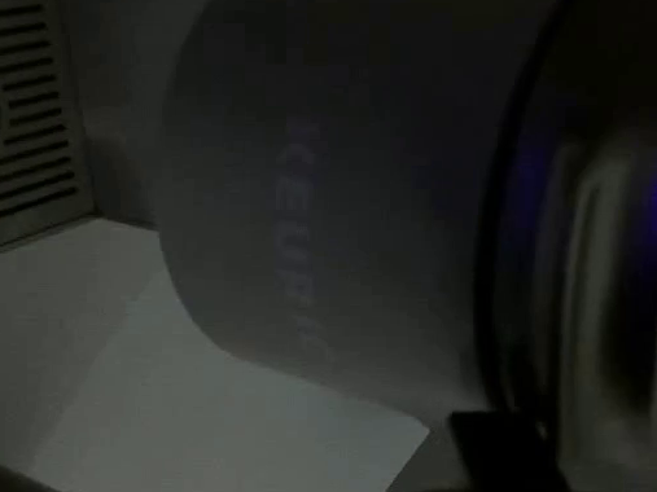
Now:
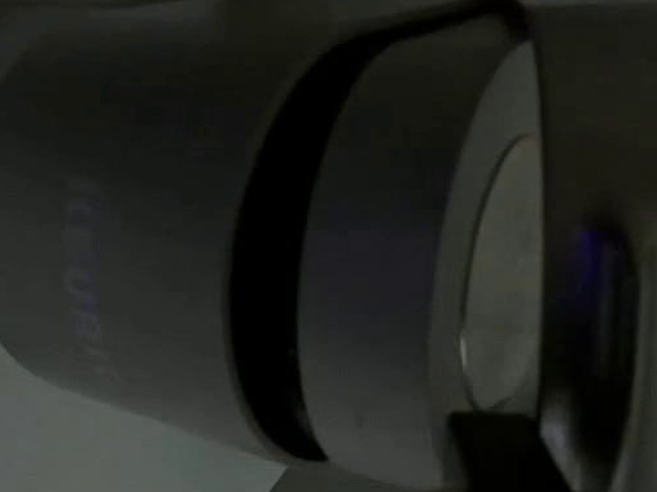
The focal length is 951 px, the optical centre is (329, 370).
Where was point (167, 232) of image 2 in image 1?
[396, 179]
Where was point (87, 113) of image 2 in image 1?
[293, 49]
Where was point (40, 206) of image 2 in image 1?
[243, 156]
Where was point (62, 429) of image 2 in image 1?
[211, 393]
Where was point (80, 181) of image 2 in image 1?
[289, 126]
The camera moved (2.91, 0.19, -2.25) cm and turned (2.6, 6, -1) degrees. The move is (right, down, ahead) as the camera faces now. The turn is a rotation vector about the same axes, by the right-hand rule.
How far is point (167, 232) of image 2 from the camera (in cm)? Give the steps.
Match in image 1: (396, 179)
Lens distortion: small
Corrected for the turn = (396, 179) rotated by (-2.6, -6, 1) degrees = (299, 224)
Parallax in x = 299 - 167 = 132 px
Pixels from centre = 299 - 329 = -30 px
Depth = (focal length × move right - pixels from centre × move ahead) / parallax = (951 × 2.91 - (-30) × (-2.25)) / 132 = (2767.41 - 67.5) / 132 = 2699.91 / 132 = 20.5 cm
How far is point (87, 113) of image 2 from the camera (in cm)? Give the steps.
Match in image 1: (293, 49)
Lens distortion: small
Corrected for the turn = (293, 49) rotated by (-2.6, -6, 1) degrees = (199, 92)
Parallax in x = 199 - 87 = 112 px
Pixels from centre = 199 - 329 = -130 px
Depth = (focal length × move right - pixels from centre × move ahead) / parallax = (951 × 2.91 - (-130) × (-2.25)) / 112 = (2767.41 - 292.5) / 112 = 2474.91 / 112 = 22.1 cm
